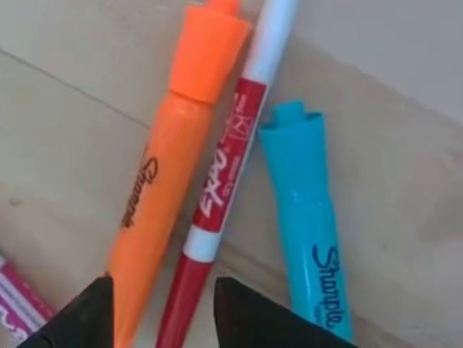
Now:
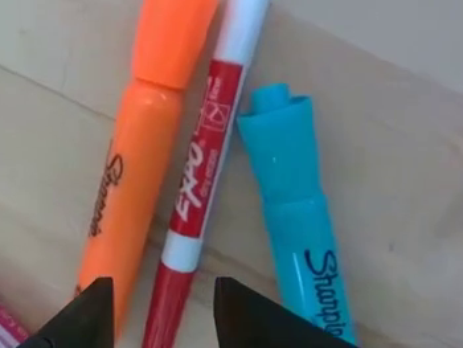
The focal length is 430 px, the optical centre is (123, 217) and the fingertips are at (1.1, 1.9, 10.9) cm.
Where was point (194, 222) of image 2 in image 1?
[215, 218]
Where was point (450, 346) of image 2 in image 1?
[432, 336]
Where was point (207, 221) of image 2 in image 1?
[226, 218]
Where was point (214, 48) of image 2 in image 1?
[242, 69]
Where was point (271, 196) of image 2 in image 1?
[285, 198]
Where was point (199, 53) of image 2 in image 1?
[228, 73]
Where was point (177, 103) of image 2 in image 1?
[208, 115]
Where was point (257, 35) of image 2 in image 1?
[280, 59]
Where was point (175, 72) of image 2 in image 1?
[207, 88]
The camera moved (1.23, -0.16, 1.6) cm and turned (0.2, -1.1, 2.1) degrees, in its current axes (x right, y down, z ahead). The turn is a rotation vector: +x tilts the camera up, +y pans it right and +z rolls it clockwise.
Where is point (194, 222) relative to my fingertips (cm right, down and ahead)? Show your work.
Same point in image 1: (215, 218)
Lens distortion: small
Without the rotation = (215, 218) rotated by (-0.2, 1.1, -2.1) degrees = (224, 216)
Shift in x = 224 - 194 = 30 px
Pixels from centre = 224 - 123 = 101 px
Depth = (focal length * move right - pixels from centre * move ahead) / shift = (430 * 1.23 - 101 * 1.6) / 30 = (528.9 - 161.6) / 30 = 367.3 / 30 = 12.2 cm
Right of the camera = (x - centre x) * depth / focal length = (194 - 123) * 12.2 / 430 = 2.0 cm
Down from the camera = (y - centre y) * depth / focal length = (222 - 217) * 12.2 / 430 = 0.1 cm
From the fingertips = (right, down, depth) - fingertips = (2.0, 0.1, 12.2) - (1.1, 1.9, 10.9) = (0.9, -1.8, 1.3) cm
Between the fingers? no
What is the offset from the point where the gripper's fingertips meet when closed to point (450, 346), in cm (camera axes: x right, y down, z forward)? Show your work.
Same point in image 1: (432, 336)
Lens distortion: small
Without the rotation = (432, 336) rotated by (-0.2, 1.1, -2.1) degrees = (449, 328)
Shift in y = 328 - 346 = -18 px
Pixels from centre = 328 - 217 = 111 px
Depth = (focal length * move down - pixels from centre * move ahead) / shift = (430 * (-0.16) - 111 * 1.6) / (-18) = (-68.8 - 177.6) / (-18) = -246.4 / (-18) = 13.7 cm
Right of the camera: about 10.6 cm
Down from the camera: about 4.1 cm
From the fingertips = (right, down, depth) - fingertips = (10.6, 4.1, 13.7) - (1.1, 1.9, 10.9) = (9.5, 2.2, 2.8) cm
Between the fingers? no
